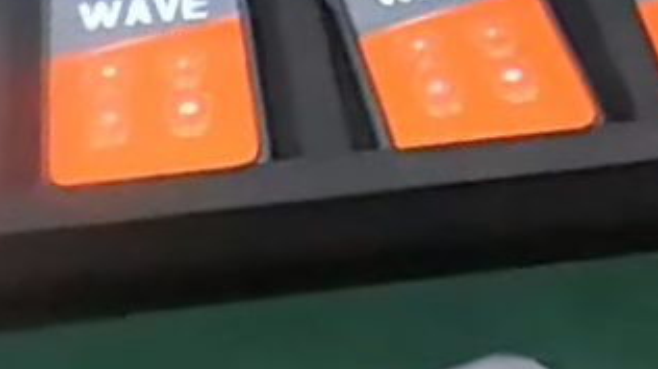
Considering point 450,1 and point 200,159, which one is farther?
point 450,1

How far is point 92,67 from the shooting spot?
52.7 cm

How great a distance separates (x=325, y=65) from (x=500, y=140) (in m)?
0.074

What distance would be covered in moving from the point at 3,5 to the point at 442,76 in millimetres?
175

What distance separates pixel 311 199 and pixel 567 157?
88mm

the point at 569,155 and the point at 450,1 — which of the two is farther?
the point at 450,1

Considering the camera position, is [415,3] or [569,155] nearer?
[569,155]

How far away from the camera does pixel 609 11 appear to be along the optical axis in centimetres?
54.5

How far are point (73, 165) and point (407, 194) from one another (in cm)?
11.5

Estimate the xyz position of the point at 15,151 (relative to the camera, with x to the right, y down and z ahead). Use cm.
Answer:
(-10.9, -1.2, 49.4)

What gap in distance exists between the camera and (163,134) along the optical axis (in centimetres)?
49.9

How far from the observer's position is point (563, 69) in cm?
51.8

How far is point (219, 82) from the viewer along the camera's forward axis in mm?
520

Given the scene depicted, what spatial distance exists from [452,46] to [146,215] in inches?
5.40

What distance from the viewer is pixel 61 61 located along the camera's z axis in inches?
20.82

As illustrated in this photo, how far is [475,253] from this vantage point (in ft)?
1.602

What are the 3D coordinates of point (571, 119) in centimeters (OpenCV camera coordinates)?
(8.5, -2.3, 49.9)

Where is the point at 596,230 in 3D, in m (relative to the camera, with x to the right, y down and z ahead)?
(0.092, 0.016, 0.485)

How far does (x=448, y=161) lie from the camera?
485mm

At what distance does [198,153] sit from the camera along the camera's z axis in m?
0.493
